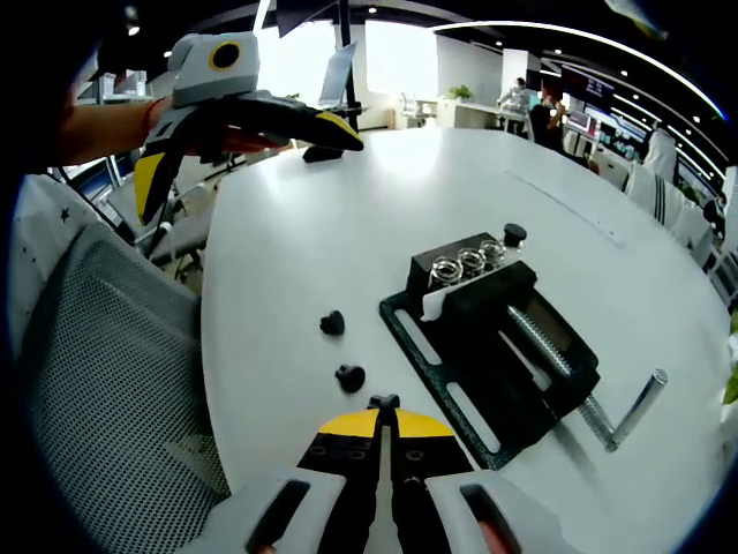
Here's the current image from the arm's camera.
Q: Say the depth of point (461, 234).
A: 265 millimetres.
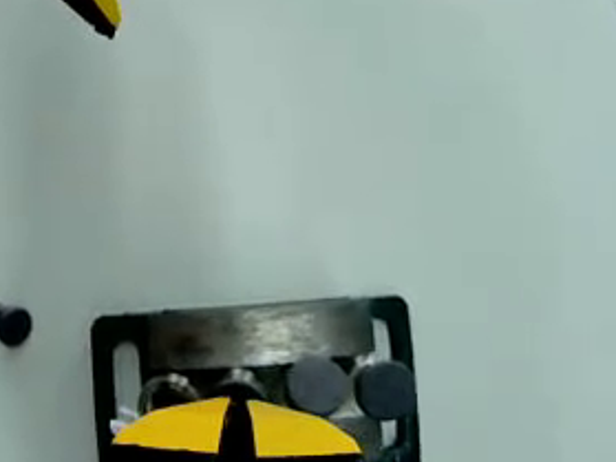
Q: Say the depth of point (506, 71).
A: 260 millimetres.
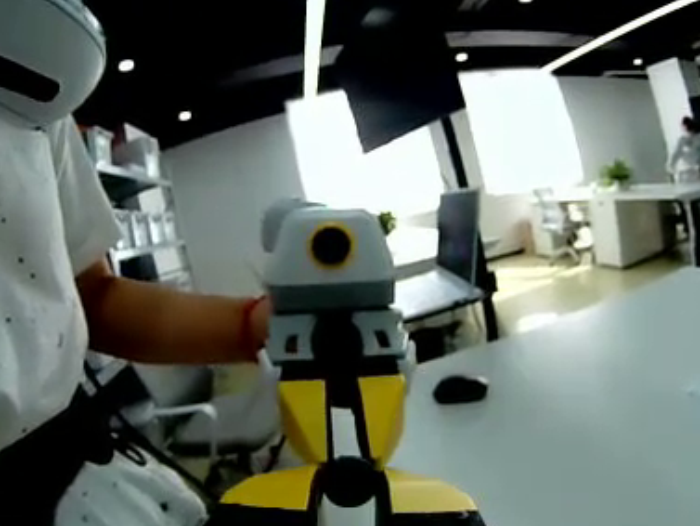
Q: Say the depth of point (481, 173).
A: 4691 millimetres.
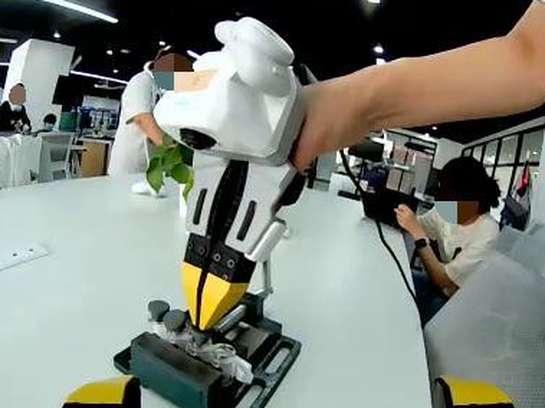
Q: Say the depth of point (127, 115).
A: 1384 millimetres.
